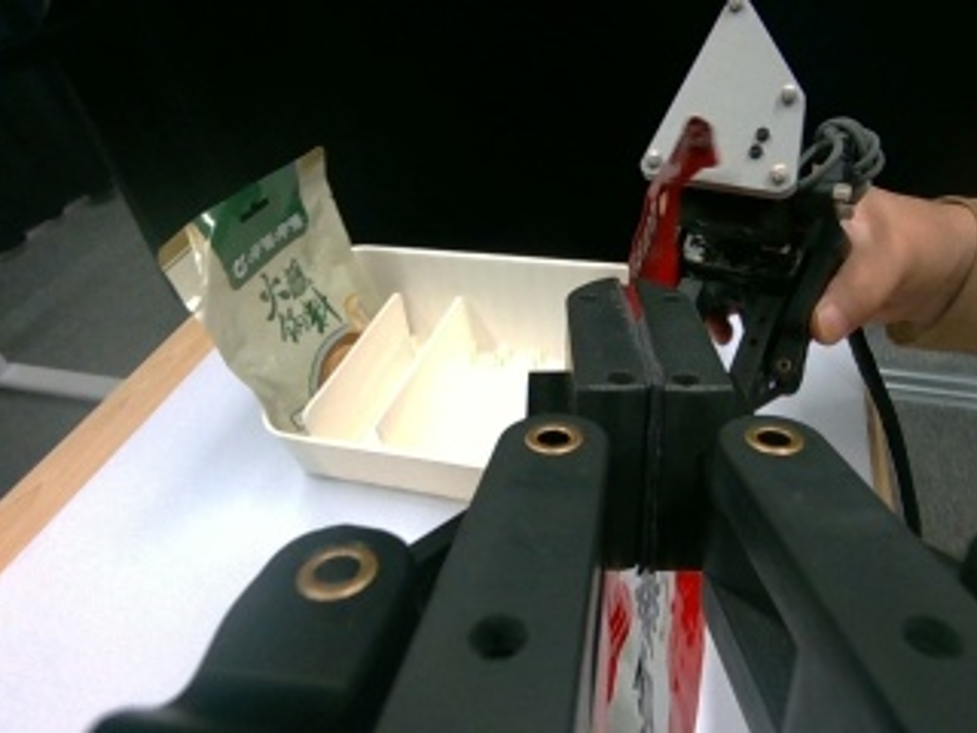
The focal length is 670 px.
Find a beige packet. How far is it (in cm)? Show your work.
Position in the image: (264, 267)
Edge pixels: (232, 194), (336, 363)
Apparent span = √((336 − 232)² + (363 − 194)²) = 198 px
Actual span ≈ 12.2 cm
Distance from the camera = focal length × actual span / apparent span = 670 × 12.2 / 198 = 41.3 cm
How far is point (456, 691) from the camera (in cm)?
4.7
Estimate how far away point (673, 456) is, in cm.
8.9
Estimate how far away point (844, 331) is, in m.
0.26
